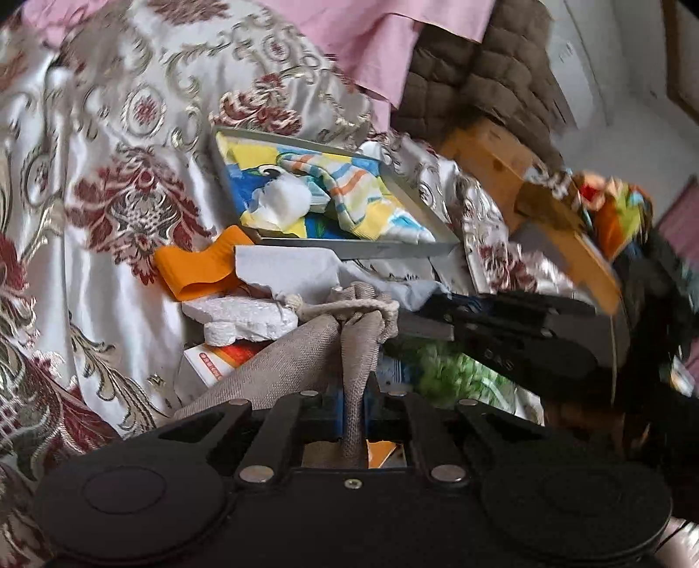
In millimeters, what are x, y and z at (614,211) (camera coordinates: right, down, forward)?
(549, -191, 506)

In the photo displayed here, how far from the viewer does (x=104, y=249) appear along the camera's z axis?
7.76 inches

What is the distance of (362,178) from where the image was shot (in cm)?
41.2

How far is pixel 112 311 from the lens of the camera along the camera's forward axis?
0.177 m

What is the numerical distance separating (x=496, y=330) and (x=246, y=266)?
186 mm

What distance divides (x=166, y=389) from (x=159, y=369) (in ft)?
0.048

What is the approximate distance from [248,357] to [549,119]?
1149mm

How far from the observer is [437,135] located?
76.0cm

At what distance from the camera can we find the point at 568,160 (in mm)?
2141

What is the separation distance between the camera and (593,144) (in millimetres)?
2108

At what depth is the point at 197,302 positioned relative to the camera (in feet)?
0.690

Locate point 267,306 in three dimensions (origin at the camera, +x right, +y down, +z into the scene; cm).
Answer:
(-5.5, 0.3, 20.1)

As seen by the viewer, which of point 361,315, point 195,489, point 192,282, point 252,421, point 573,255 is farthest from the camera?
point 573,255

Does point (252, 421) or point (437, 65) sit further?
point (437, 65)

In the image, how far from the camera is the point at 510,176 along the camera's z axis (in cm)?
65.1

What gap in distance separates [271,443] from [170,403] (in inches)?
5.34

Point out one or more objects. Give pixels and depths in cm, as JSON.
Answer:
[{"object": "metal tray", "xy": [349, 251], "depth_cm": 37.2}, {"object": "orange cloth", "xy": [201, 267], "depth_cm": 23.4}, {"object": "grey linen drawstring bag", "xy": [306, 350], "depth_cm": 16.8}, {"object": "brown quilt", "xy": [479, 78], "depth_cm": 61.1}]

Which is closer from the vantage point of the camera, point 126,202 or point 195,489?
point 195,489
